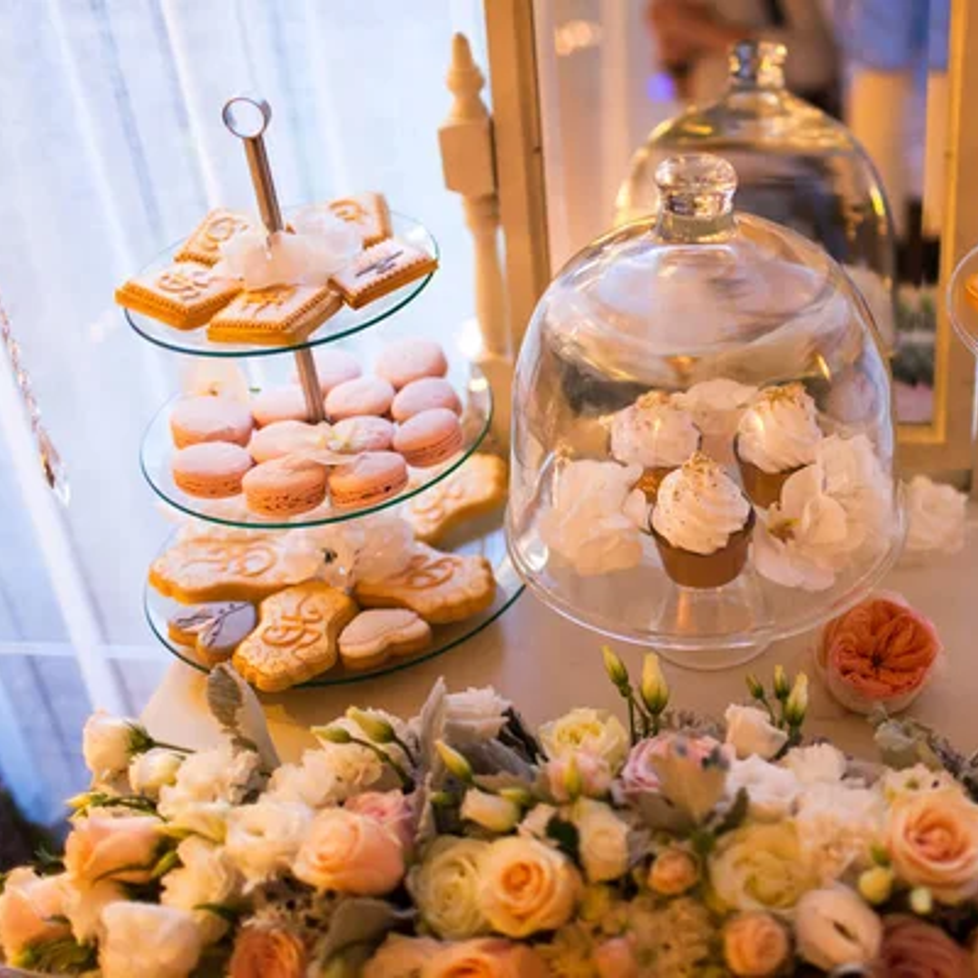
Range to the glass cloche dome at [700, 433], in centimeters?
It's 115 centimeters away.
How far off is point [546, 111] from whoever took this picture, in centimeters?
Close to 125 centimeters.
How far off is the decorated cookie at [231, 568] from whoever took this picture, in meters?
About 1.25 meters from the camera.
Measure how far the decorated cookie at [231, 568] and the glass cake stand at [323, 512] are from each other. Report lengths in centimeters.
Around 10 centimeters, point to point.
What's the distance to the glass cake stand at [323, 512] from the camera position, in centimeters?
118 centimeters.
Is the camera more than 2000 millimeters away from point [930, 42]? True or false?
false
